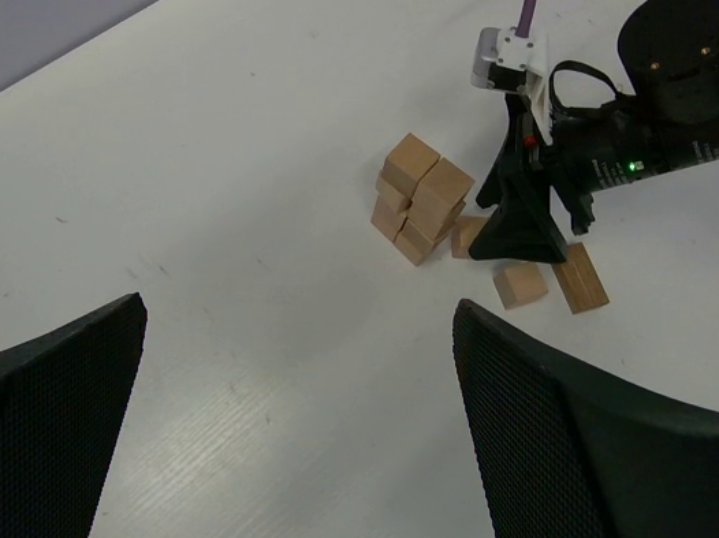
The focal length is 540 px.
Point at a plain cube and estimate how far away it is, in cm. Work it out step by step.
Position in the image: (520, 284)
Endpoints: (498, 293), (541, 276)
Size in the image = sqrt((541 - 498)^2 + (293 - 276)^2) = 46 px
Actual size ≈ 3.9 cm
Distance from the camera = focal length * actual size / size in the image = 540 * 3.9 / 46 = 45.8 cm
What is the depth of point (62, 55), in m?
0.564
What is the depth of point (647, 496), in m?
0.060
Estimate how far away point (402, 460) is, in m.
0.427
